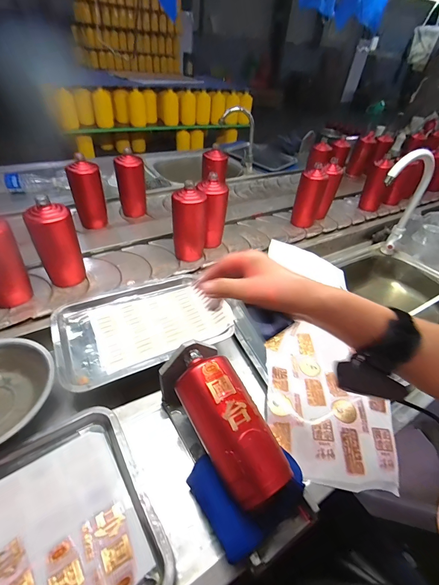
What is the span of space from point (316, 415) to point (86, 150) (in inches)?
71.20

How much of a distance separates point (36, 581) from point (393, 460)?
0.491 metres

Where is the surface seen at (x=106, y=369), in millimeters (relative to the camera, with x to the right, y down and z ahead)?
(-187, 126, 476)

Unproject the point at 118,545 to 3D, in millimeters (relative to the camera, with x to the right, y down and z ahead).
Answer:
(-120, 299, 342)

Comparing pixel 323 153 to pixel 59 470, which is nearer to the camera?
pixel 59 470

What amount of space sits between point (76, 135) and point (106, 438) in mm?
1673

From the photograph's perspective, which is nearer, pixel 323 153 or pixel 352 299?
pixel 352 299

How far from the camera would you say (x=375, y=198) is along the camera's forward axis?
43.15 inches

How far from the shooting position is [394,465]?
0.444m

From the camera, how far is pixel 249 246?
0.853 metres

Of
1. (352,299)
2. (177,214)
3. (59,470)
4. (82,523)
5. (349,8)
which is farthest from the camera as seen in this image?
(349,8)

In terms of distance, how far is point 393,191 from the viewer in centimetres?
112.5

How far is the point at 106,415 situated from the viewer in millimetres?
444

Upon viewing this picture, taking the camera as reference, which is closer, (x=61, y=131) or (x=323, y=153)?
(x=323, y=153)

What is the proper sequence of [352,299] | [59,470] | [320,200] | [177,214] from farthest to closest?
[320,200]
[177,214]
[59,470]
[352,299]

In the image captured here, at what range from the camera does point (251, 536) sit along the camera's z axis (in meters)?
0.325

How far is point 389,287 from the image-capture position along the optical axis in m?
0.875

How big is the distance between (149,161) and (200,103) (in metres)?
0.696

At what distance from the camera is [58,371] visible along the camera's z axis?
456mm

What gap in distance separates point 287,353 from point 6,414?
49.4cm

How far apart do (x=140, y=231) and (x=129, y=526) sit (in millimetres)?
706

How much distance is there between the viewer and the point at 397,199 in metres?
1.157

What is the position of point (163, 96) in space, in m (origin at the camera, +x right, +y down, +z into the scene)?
(-0.331, -1.156, 1.703)
